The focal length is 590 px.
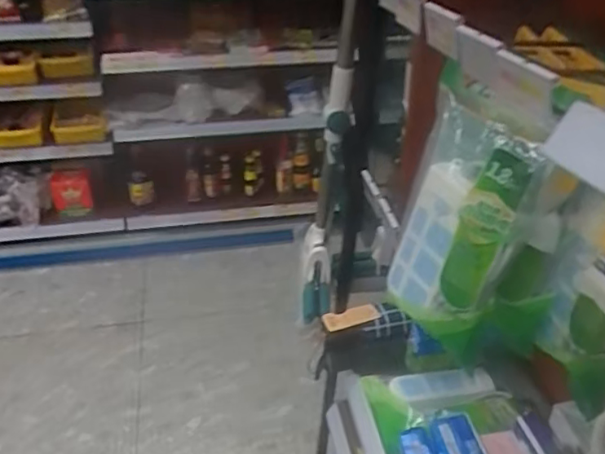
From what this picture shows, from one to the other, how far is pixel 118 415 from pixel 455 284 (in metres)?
1.577

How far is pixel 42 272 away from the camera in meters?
2.676

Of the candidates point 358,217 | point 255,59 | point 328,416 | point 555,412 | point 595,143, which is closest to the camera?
point 595,143

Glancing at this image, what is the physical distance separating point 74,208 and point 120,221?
21.3 cm

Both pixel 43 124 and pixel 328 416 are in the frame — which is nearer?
pixel 328 416

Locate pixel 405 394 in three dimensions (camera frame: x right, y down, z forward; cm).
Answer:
(16.6, 27.0, 94.5)

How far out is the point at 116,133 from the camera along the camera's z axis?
2676 mm

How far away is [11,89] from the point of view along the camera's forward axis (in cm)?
234.1

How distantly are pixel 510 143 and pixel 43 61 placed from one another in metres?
2.282

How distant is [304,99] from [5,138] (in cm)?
132.3

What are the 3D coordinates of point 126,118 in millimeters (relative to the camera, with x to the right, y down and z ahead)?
(-762, -470, 2534)

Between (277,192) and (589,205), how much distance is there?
2177 millimetres

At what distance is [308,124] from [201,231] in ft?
2.543

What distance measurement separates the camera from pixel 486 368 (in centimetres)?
95.4

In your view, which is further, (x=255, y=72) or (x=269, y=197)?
(x=269, y=197)

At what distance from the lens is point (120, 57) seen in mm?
2243

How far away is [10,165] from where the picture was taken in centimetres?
262.3

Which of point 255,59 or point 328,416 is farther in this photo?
point 255,59

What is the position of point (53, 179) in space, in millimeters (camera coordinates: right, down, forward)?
(-1144, -217, 2684)

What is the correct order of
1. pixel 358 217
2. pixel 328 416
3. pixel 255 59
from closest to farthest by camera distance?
1. pixel 358 217
2. pixel 328 416
3. pixel 255 59

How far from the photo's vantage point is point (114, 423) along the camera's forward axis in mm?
1881

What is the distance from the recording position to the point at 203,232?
2.853 m

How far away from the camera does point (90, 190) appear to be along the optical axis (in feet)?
8.809
